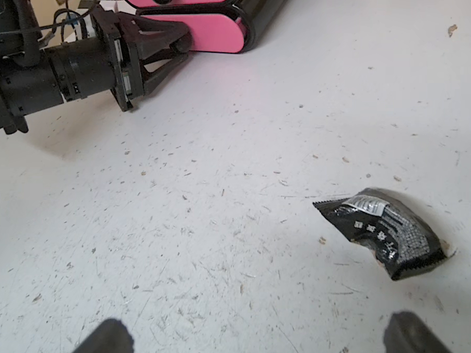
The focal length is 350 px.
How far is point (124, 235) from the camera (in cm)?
32.0
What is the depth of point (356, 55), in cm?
38.0
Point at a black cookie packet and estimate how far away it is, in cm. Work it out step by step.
Position in the image: (377, 222)
Opposite edges: (366, 246), (404, 204)
Span in pixels = √((404 - 366)² + (246 - 204)²) = 57 px
Real span ≈ 3.5 cm
Depth = focal length · real span / span in pixels = 350 · 3.5 / 57 = 21.5 cm
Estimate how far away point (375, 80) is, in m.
0.35
